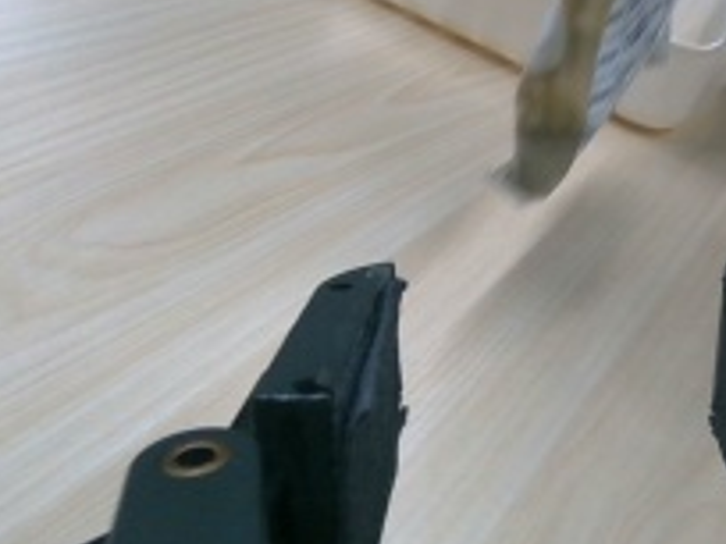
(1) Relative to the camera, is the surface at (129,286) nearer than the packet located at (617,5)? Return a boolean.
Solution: false
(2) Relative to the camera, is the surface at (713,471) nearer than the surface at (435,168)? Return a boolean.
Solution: true
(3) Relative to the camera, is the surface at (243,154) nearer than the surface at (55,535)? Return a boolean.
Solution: false
